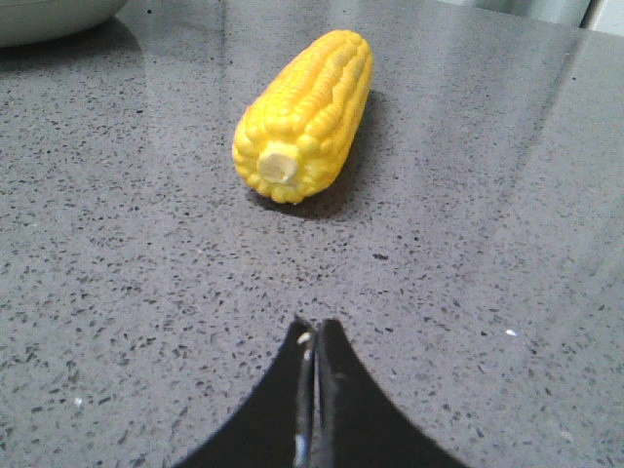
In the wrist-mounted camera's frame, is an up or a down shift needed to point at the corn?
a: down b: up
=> b
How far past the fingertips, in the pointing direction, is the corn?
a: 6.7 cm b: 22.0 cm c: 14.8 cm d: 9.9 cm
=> d
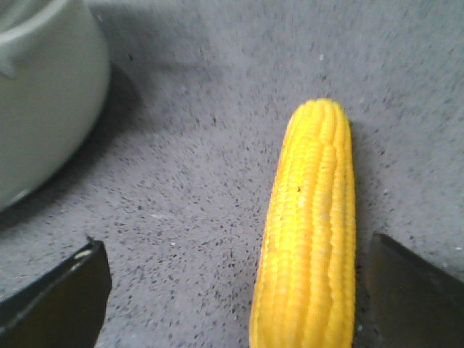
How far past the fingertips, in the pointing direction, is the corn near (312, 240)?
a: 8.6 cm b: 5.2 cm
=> b
